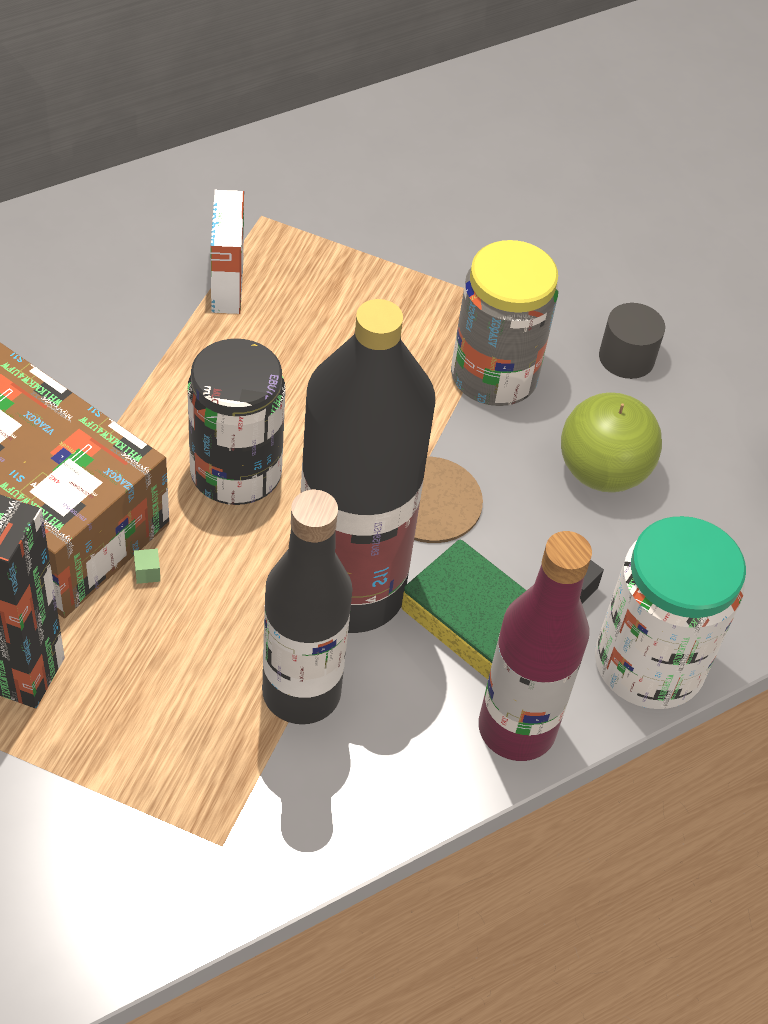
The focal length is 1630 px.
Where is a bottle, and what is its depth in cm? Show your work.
Position in the image: (370, 456)
Edge pixels: (303, 456), (423, 474)
Size in the image = sqrt((423 - 303)^2 + (474 - 456)^2) = 121 px
Physical size: about 8.4 cm
Depth = focal length * physical size / size in the image = 1630 * 8.4 / 121 = 113.2 cm
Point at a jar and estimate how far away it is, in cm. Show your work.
Position in the image: (670, 612)
Edge pixels: (615, 588), (724, 636)
Size in the image = sqrt((724 - 615)^2 + (636 - 588)^2) = 119 px
Physical size: about 8.6 cm
Depth = focal length * physical size / size in the image = 1630 * 8.6 / 119 = 117.8 cm
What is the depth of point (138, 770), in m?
1.187
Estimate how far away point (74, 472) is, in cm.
123.2
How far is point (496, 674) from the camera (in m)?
1.154
